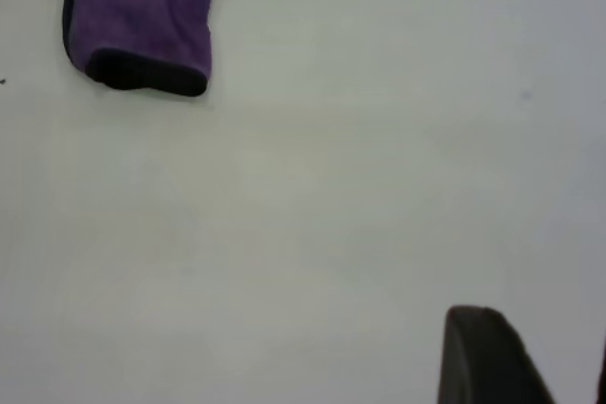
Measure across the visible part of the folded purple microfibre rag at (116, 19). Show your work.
True size ≈ 10.7 cm
Edges: (63, 14), (208, 28)
Apparent size = sqrt((208 - 63)^2 + (28 - 14)^2) = 146 px
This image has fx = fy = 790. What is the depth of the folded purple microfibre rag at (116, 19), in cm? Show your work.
Distance from the camera = focal length * true size / apparent size = 790 * 10.7 / 146 = 57.9 cm
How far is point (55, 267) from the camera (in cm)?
49.6
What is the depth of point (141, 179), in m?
0.53
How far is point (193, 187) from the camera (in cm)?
52.4
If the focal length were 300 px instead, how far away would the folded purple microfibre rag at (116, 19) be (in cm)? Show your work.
Distance from the camera = focal length * true size / apparent size = 300 * 10.7 / 146 = 22.0 cm
